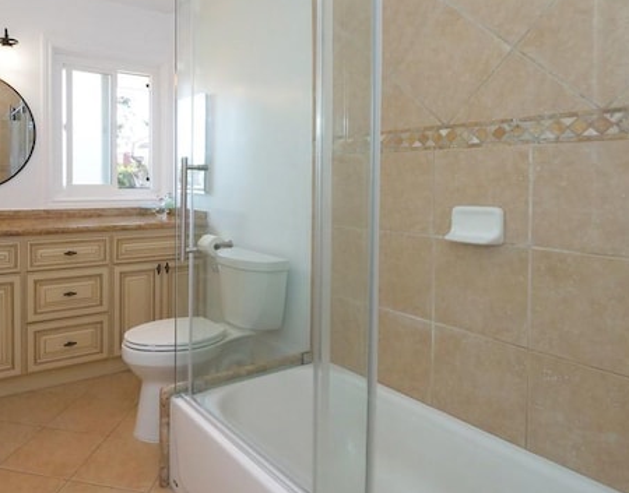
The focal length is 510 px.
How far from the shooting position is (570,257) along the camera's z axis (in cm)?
140

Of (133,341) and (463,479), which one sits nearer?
(463,479)

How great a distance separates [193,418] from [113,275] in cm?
133

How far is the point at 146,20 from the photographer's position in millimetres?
3227

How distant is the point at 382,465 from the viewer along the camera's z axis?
5.61ft

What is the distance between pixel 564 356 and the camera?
1433mm

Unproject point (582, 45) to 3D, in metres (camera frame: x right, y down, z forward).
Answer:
(0.67, -0.51, 1.33)

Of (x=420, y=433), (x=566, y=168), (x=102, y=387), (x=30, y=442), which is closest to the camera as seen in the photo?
(x=566, y=168)

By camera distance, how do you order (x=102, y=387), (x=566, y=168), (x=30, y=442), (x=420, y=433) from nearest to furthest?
(x=566, y=168), (x=420, y=433), (x=30, y=442), (x=102, y=387)

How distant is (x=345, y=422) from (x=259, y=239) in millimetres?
967

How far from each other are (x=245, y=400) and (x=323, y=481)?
630 mm

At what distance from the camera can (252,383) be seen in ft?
6.05

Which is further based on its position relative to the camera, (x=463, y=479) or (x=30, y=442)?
(x=30, y=442)

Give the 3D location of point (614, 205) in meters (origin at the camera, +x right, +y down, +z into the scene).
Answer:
(0.72, -0.10, 1.31)

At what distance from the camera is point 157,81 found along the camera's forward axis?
133 inches

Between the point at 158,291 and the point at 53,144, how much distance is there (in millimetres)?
1121

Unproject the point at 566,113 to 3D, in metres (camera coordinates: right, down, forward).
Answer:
(0.65, -0.35, 1.38)

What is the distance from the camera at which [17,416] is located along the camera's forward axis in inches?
90.2

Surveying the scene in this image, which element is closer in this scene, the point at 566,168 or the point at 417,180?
the point at 566,168

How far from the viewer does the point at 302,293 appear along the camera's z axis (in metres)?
1.88

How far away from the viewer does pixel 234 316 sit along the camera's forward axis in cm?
202

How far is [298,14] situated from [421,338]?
1197 mm

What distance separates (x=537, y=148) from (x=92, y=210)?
2616 millimetres
